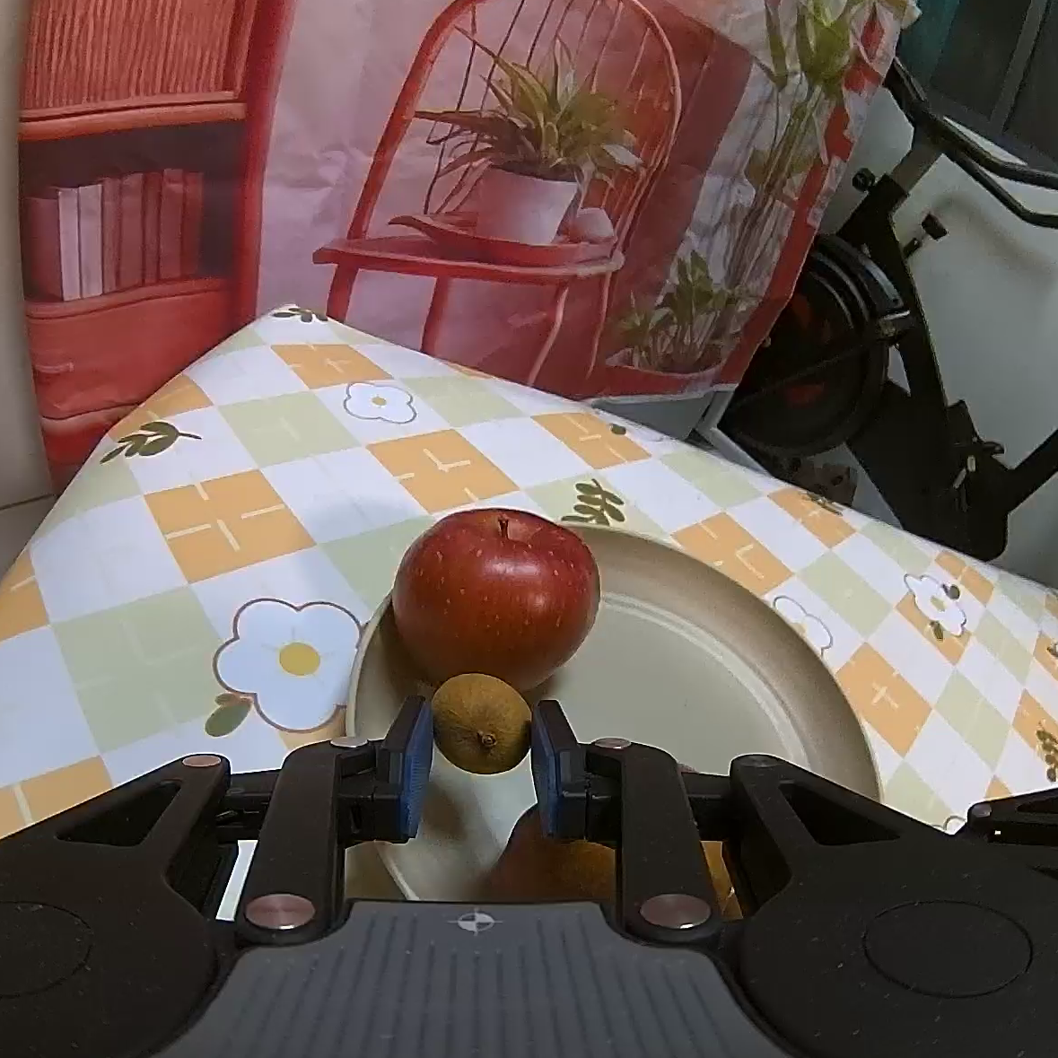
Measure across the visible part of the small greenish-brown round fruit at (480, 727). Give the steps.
Actual span ≈ 2.4 cm
Endpoints: (480, 673), (480, 774)
Apparent span = 774 − 673 = 101 px
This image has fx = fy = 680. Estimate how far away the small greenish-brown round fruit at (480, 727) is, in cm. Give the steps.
Depth = focal length × actual span ÷ apparent span = 680 × 2.4 ÷ 101 = 16.2 cm
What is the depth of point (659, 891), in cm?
6.2
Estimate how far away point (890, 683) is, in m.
0.298
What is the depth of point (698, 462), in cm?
40.7
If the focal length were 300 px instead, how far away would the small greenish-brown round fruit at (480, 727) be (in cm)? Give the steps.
Depth = focal length × actual span ÷ apparent span = 300 × 2.4 ÷ 101 = 7.1 cm
